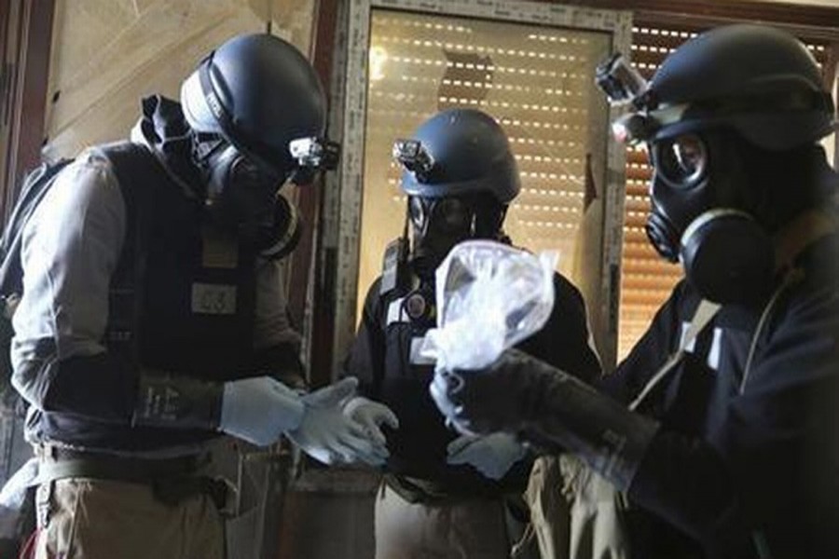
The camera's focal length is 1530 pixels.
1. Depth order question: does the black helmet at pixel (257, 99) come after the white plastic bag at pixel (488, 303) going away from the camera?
Yes
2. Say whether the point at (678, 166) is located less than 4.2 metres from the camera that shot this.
Yes
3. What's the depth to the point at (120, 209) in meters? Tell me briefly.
The point at (120, 209) sits about 2.41 metres away.
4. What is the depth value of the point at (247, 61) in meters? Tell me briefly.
Its depth is about 2.54 metres.
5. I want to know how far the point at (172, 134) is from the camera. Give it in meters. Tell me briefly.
Roughly 2.55 metres.
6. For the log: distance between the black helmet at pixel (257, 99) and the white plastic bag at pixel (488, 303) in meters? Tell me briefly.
Around 0.70 metres, point to point.
